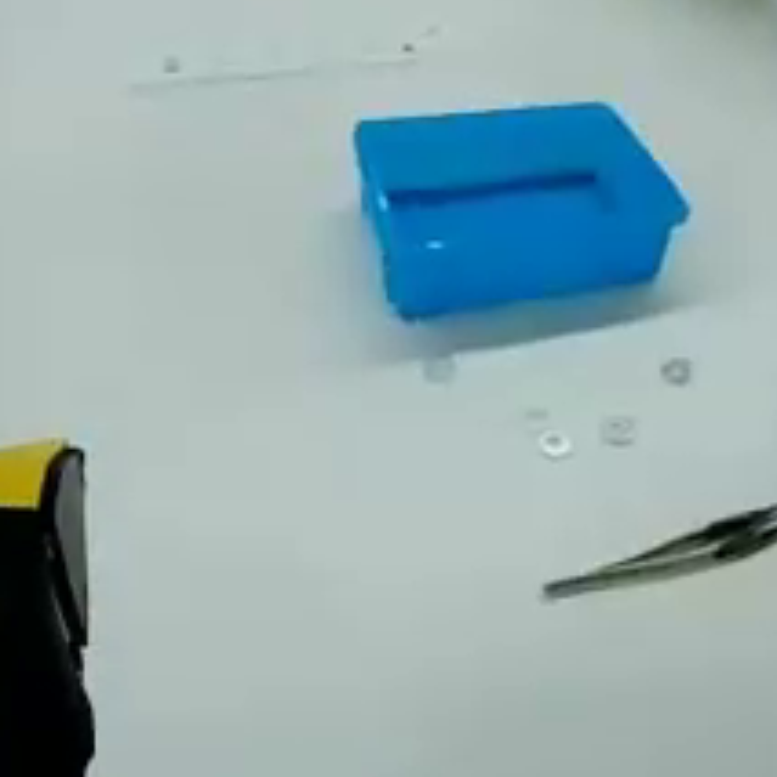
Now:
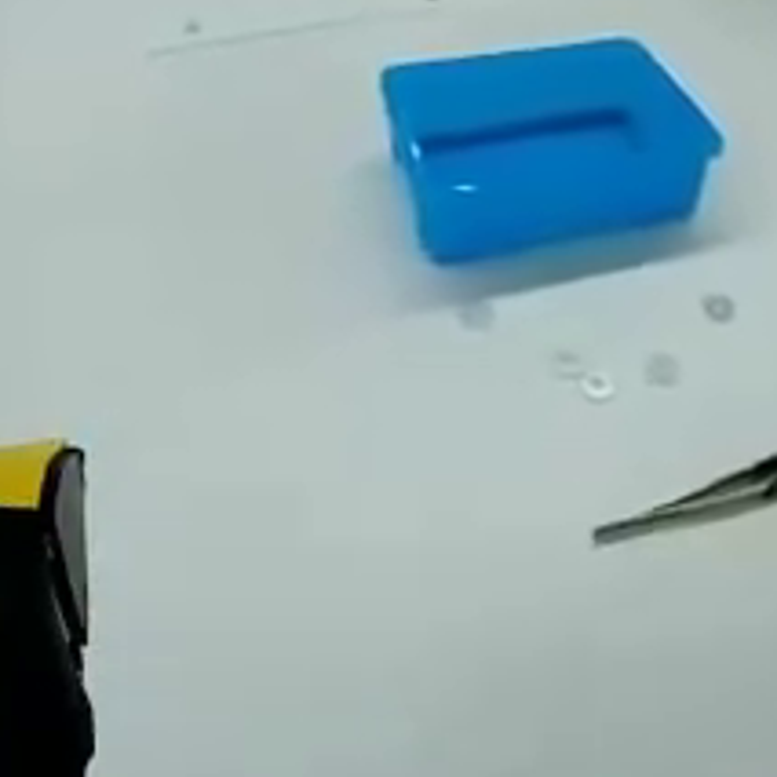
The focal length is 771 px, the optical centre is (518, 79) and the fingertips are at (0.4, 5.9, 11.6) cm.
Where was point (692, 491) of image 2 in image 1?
[643, 551]
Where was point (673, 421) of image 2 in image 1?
[630, 480]
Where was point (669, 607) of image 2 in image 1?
[623, 660]
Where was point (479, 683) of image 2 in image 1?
[438, 727]
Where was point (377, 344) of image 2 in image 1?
[346, 394]
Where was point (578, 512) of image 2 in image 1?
[536, 566]
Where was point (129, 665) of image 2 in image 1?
[123, 682]
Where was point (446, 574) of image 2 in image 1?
[407, 621]
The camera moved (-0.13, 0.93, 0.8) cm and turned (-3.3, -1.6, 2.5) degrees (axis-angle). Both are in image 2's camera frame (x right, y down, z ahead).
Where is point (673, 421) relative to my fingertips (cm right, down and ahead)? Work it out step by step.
Same point in image 1: (630, 480)
Lens distortion: too large to triangulate
Estimated depth ≈ 31.8 cm
Right of the camera ≈ 6.9 cm
Down from the camera ≈ 15.3 cm
From the fingertips = (right, down, depth) - fingertips = (6.9, 15.3, 31.8) - (0.4, 5.9, 11.6) = (6.5, 9.4, 20.2) cm
Between the fingers? no
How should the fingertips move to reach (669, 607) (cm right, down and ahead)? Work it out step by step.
Same point in image 1: (623, 660)
Lens distortion: too large to triangulate
Estimated depth ≈ 24.2 cm
Right of the camera ≈ 5.8 cm
Down from the camera ≈ 20.2 cm
From the fingertips = (right, down, depth) - fingertips = (5.8, 20.2, 24.2) - (0.4, 5.9, 11.6) = (5.4, 14.3, 12.6) cm
Between the fingers? no
